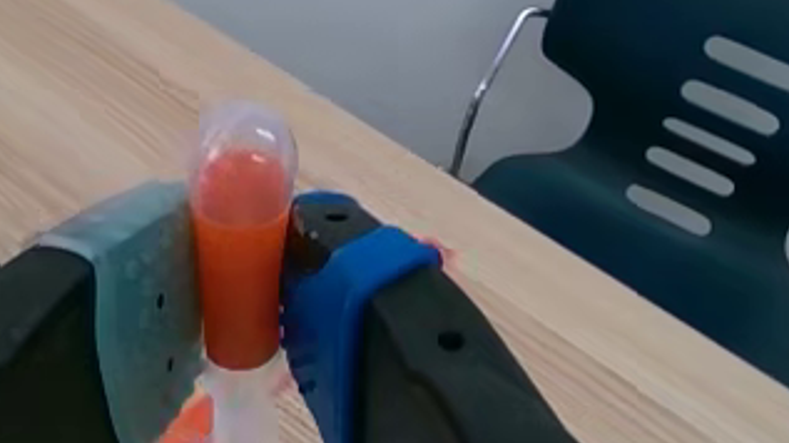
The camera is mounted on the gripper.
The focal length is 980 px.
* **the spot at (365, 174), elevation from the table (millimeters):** 0
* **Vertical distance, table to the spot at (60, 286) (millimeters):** 261
